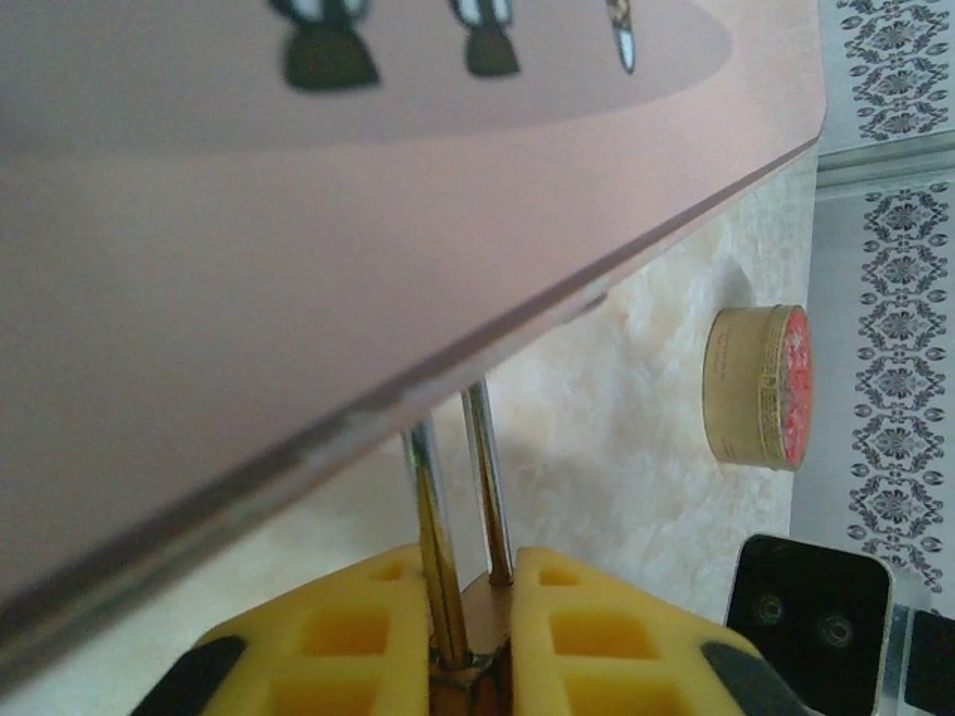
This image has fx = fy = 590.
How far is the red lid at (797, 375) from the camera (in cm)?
34.6
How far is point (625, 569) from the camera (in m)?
0.258
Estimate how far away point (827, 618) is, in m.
0.155
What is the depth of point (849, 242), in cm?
63.4
